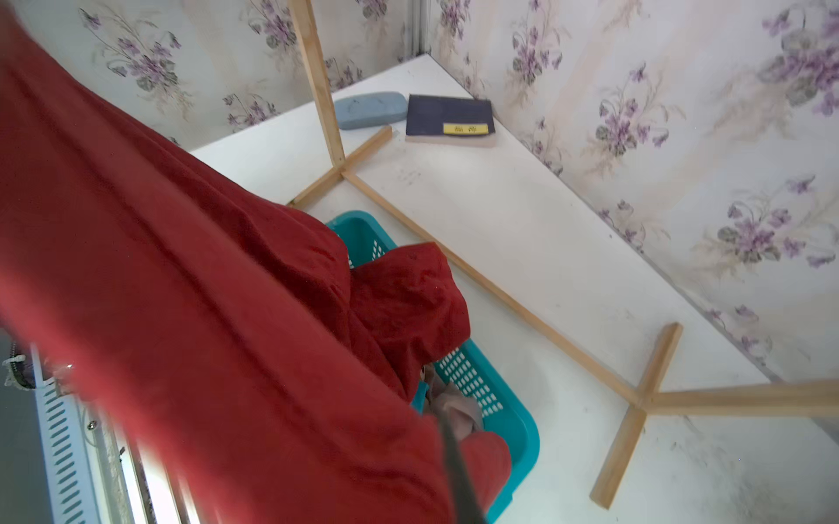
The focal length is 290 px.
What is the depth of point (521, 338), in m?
0.45
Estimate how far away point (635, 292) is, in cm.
49.3
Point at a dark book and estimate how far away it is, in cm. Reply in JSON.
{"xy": [447, 118], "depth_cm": 62.8}
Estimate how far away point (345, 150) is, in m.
0.59
